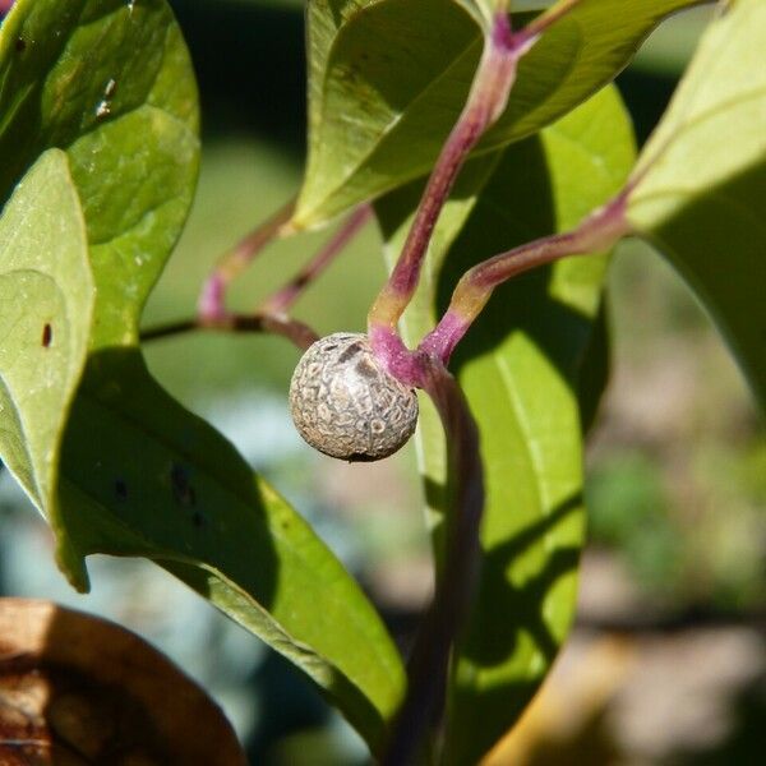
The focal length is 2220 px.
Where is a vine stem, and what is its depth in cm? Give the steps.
Pixel: (450, 164)
Endpoints: (381, 324), (508, 21)
Apparent size = √((508 − 381)² + (324 − 21)²) = 329 px
Physical size ≈ 2.4 cm
Depth = focal length × physical size ÷ apparent size = 2220 × 2.4 ÷ 329 = 16.2 cm
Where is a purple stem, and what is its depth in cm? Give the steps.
Pixel: (518, 263)
Endpoints: (419, 347), (628, 192)
Apparent size = √((628 − 419)² + (347 − 192)²) = 260 px
Physical size ≈ 1.9 cm
Depth = focal length × physical size ÷ apparent size = 2220 × 1.9 ÷ 260 = 16.2 cm
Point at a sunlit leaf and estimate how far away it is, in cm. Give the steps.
Pixel: (520, 401)
Endpoints: (474, 758), (550, 125)
Apparent size = √((550 − 474)² + (758 − 125)²) = 638 px
Physical size ≈ 6.0 cm
Depth = focal length × physical size ÷ apparent size = 2220 × 6.0 ÷ 638 = 20.9 cm
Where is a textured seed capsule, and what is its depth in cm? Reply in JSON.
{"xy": [350, 401], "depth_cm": 15.6}
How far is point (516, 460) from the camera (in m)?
0.21
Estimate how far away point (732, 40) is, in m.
0.17
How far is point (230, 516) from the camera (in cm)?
18.1
